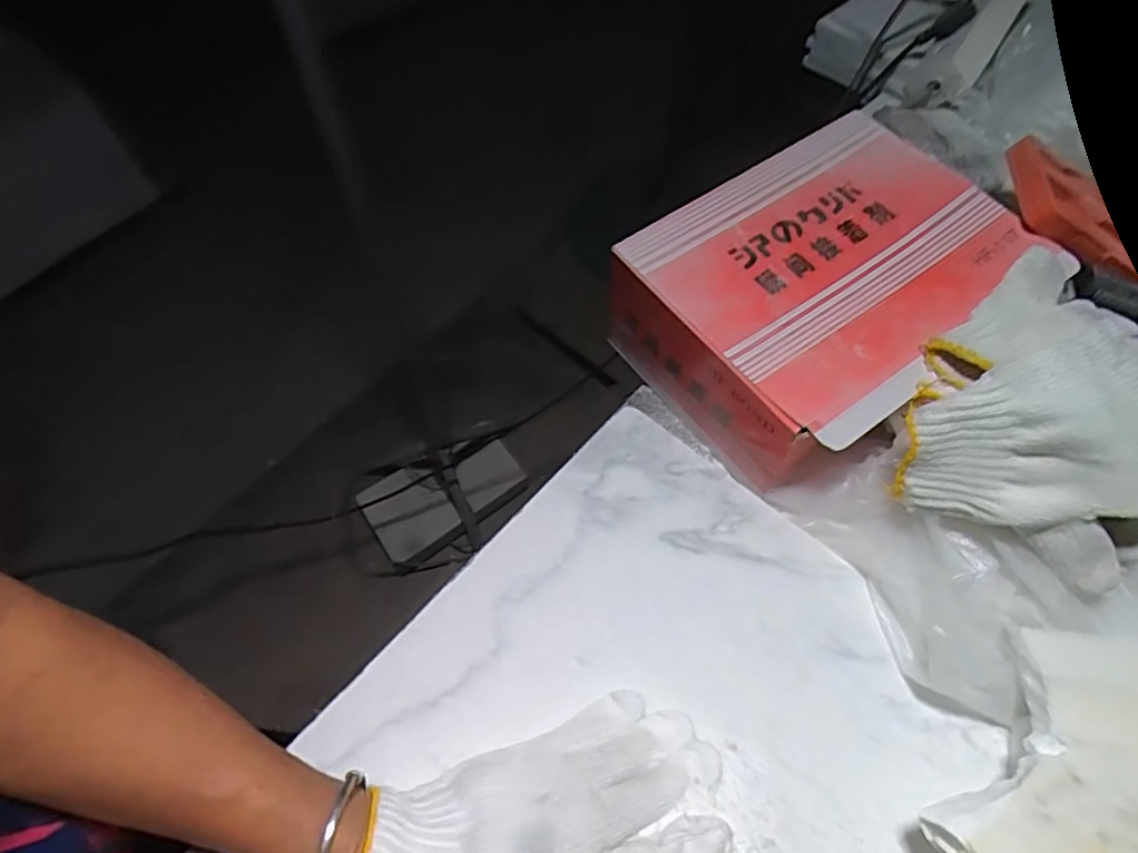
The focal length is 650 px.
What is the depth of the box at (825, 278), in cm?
48.6
